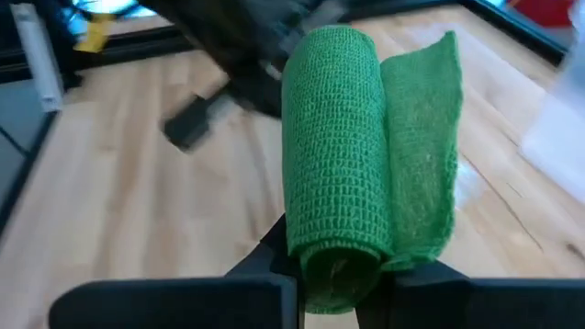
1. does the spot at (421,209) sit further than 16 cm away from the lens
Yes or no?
No.
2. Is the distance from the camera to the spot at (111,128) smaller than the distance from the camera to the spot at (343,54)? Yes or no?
No.
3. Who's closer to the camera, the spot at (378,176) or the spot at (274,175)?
The spot at (378,176).
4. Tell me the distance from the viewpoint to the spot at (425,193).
About 6.9 cm.
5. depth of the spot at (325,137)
About 7.6 cm.
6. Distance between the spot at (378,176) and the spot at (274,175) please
About 26.1 cm.
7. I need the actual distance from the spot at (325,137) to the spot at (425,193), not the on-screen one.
About 2.7 cm.
